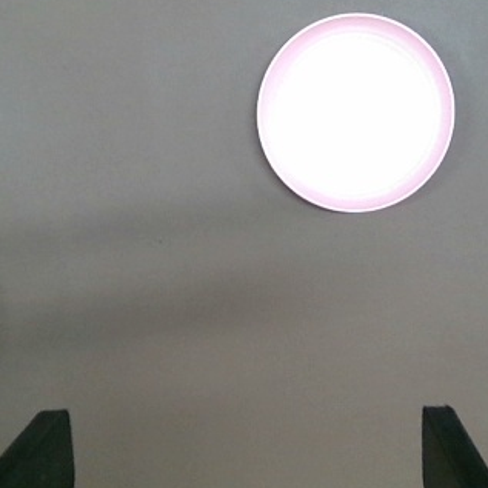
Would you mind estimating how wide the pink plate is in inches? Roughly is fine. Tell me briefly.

About 8 inches.

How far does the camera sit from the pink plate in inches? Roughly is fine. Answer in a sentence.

The pink plate sits about 24 inches away.

